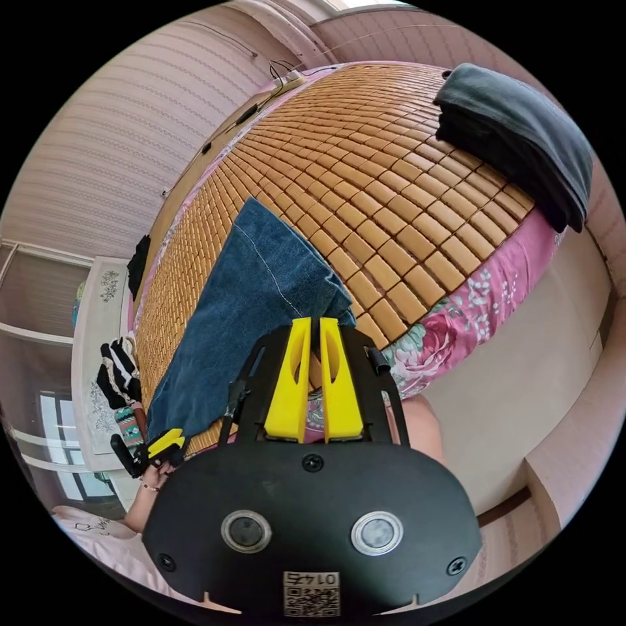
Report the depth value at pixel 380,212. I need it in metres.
Approximately 0.190 m.
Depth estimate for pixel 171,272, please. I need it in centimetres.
Depth: 56.1 cm.
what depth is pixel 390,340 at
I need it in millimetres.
It's roughly 174 mm from the lens.
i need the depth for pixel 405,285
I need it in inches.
Close to 6.7 in.
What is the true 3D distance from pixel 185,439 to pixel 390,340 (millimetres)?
They're about 572 mm apart.
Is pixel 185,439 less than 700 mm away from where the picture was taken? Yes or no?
Yes.
